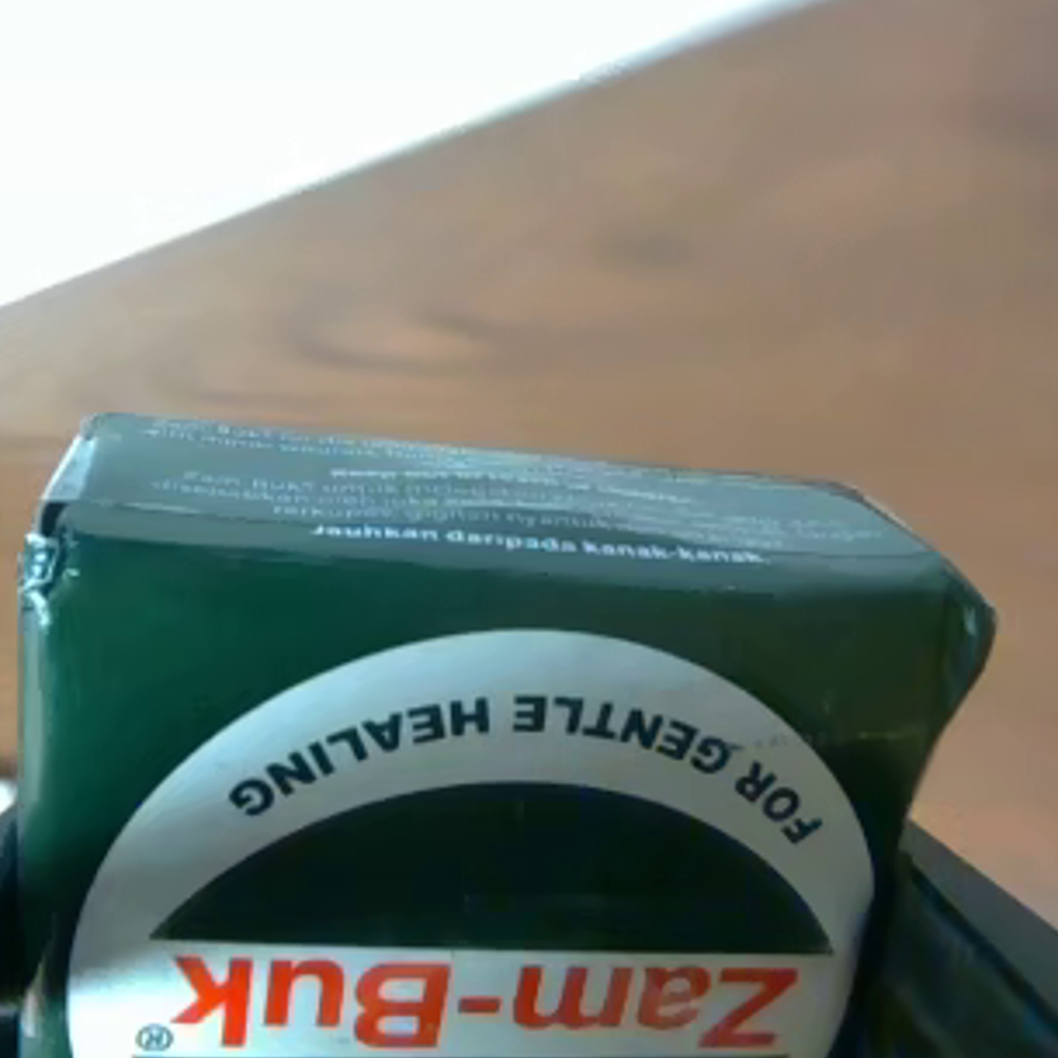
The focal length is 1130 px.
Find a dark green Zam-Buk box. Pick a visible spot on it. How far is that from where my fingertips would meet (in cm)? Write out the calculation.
Where the fingertips would meet: pixel (455, 891), depth: about 9.5 cm
Dark green Zam-Buk box: pixel (487, 712), depth: about 7.3 cm
Forward = object depth - fingertip depth = 7.3 - 9.5 = -2.2 cm
Right of the fingertips: about 0.2 cm
Down from the fingertips: about -2.0 cm
Distance = sqrt(forward^2 + right^2 + down^2) = sqrt((-2.2)^2 + 0.2^2 + (-2.0)^2) = 3.0 cm
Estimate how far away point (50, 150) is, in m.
0.633
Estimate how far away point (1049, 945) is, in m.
0.069
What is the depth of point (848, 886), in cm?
8.0
